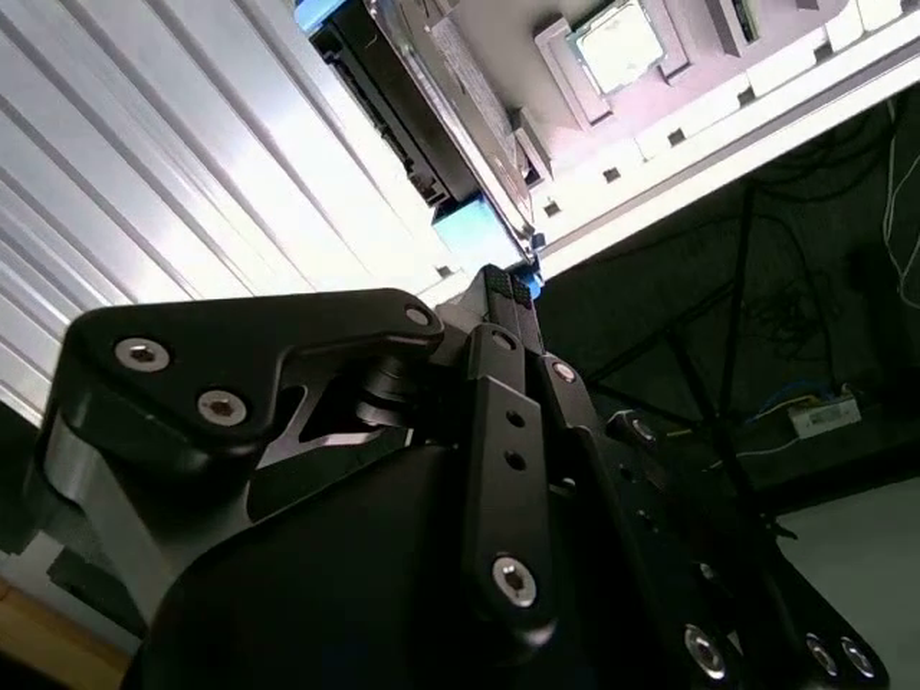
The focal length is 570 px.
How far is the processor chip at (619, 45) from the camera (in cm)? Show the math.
Real size ≈ 3.5 cm
Edges: (584, 65), (651, 27)
Size in the image = √((651 − 584)² + (65 − 27)²) = 77 px
Depth = focal length × real size ÷ size in the image = 570 × 3.5 ÷ 77 = 25.9 cm
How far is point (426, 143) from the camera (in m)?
0.178
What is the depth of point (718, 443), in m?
1.025
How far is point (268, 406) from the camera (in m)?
0.077
